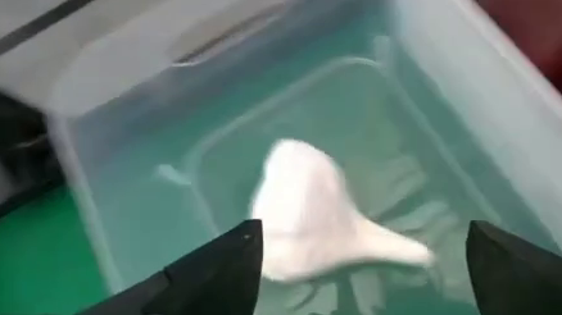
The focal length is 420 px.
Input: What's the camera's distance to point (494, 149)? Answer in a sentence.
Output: Point (494, 149) appears at a camera distance of 6.9 inches.
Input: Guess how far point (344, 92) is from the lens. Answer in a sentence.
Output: The estimated depth of point (344, 92) from the camera is 8.7 inches.
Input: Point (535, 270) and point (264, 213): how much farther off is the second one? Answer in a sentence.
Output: Point (264, 213) is more remote from the camera than point (535, 270) by 3.2 inches.
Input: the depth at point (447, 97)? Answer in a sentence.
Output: Relative to the camera, point (447, 97) sits at a depth of 7.7 inches.
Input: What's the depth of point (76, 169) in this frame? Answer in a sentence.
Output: The z-distance from the camera to point (76, 169) is 8.9 inches.
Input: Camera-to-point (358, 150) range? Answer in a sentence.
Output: Point (358, 150) has a depth from the camera of 8.2 inches.
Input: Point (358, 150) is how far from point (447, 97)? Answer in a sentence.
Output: Measured in 3D, the distance from point (447, 97) to point (358, 150) is 2.0 inches.
